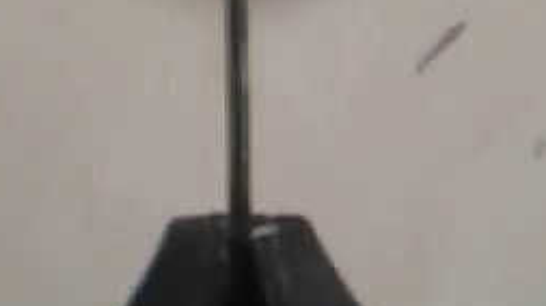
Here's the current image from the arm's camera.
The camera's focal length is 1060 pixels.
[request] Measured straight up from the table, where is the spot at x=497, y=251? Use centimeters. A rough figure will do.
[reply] Its height is 0cm.
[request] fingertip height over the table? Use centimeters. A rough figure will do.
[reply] The drop is 6cm.
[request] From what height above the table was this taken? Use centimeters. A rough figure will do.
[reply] The camera is at 16cm.
